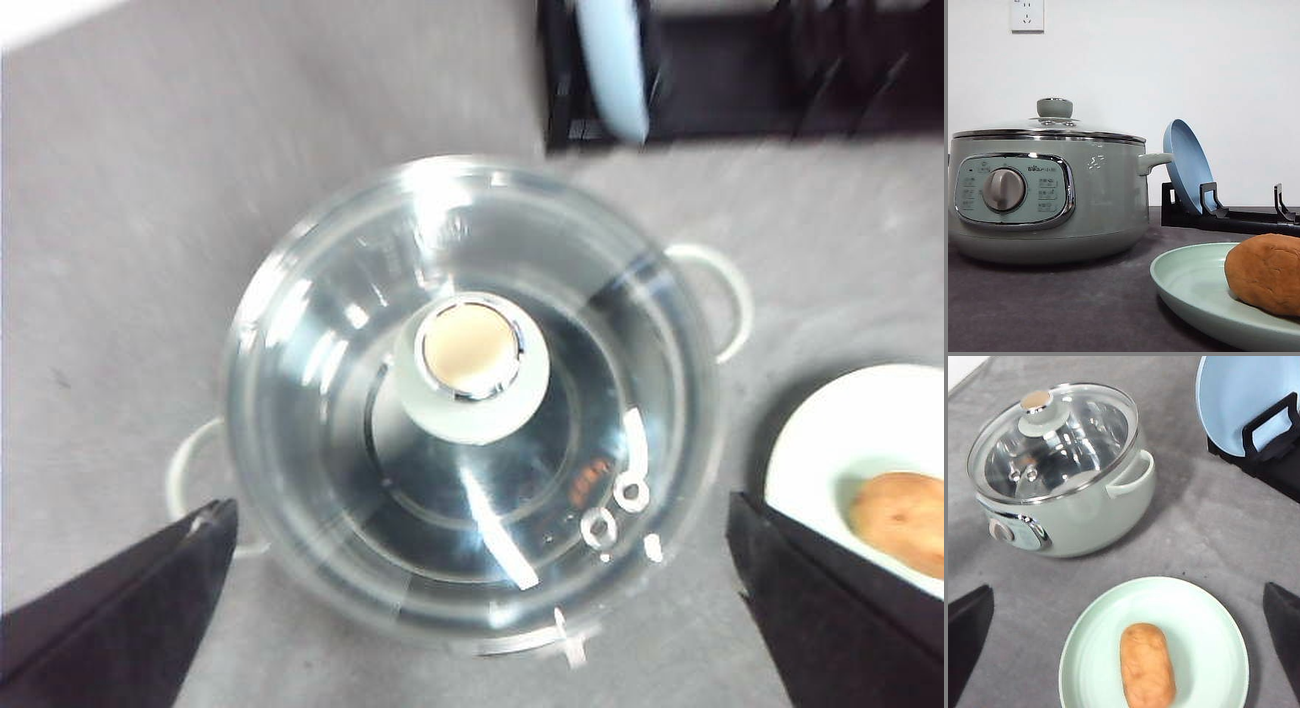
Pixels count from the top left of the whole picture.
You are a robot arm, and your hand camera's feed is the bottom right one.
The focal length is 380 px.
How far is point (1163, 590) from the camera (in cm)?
46.3
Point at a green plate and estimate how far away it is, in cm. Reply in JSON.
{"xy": [1096, 657], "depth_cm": 43.6}
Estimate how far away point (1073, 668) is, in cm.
42.8
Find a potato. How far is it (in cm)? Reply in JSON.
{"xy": [1148, 664], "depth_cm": 37.3}
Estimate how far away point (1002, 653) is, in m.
0.47
